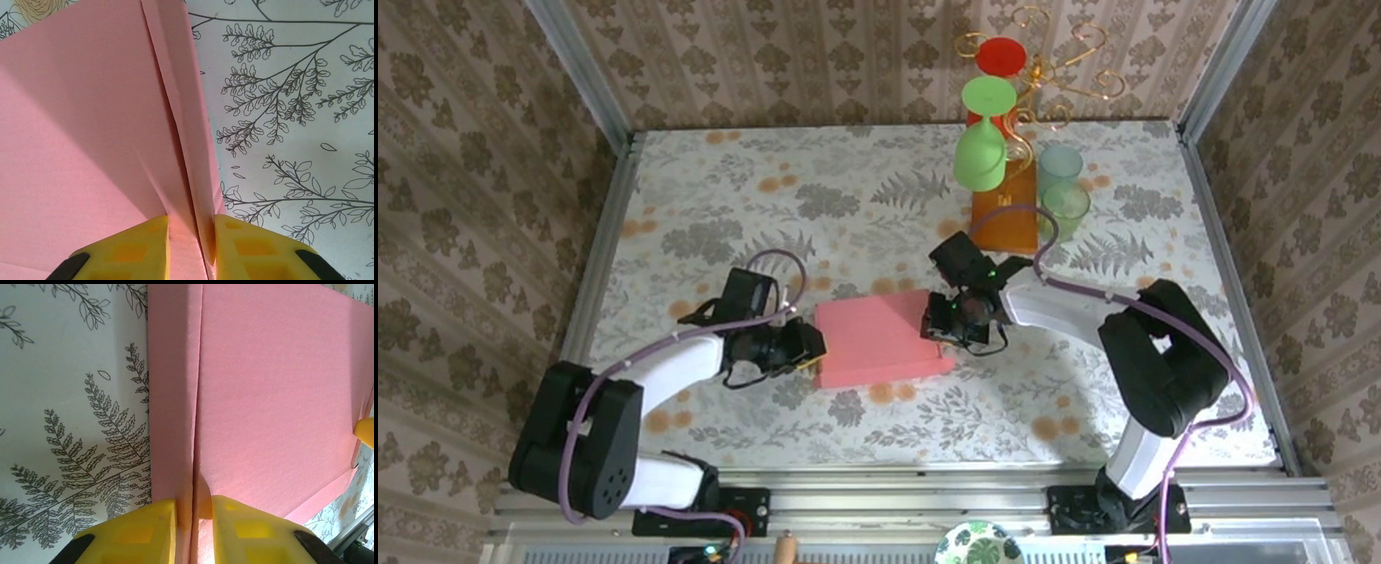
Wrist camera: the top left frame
Prompt: Report the depth value at the point at column 184, row 62. Give it in centimeters. Just the number.
Response: 9.2

Prompt: The box @ column 88, row 127 — depth, in centimeters? Just the number.
Response: 11.6

Prompt: So how far away from us is the point at column 127, row 160 in this picture, in centimeters? Just the number.
Response: 11.2

Prompt: Camera-to-point at column 336, row 249 range, in centimeters? Just the number.
Response: 9.7

Prompt: how far between the point at column 137, row 159 and the box @ column 88, row 127
Give it in centimeters. Just the number.
Response: 3.1

Prompt: Distance between the point at column 184, row 62 and the point at column 206, row 170 please
Give it in centimeters. Just the number.
Response: 4.7

